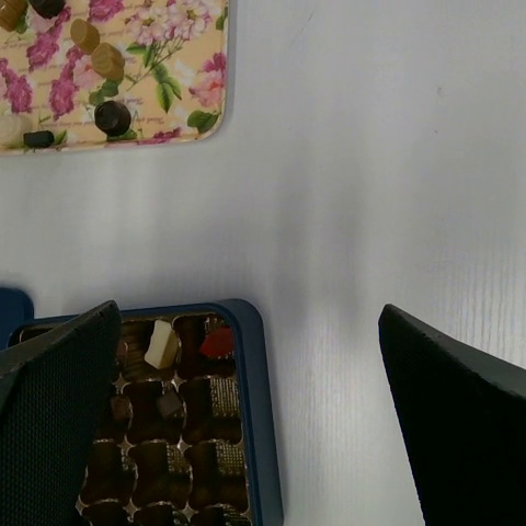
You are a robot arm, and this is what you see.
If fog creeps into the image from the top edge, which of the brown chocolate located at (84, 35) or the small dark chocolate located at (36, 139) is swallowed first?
The brown chocolate
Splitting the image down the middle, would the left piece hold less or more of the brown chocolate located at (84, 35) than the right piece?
More
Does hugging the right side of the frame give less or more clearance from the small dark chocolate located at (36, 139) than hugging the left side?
More
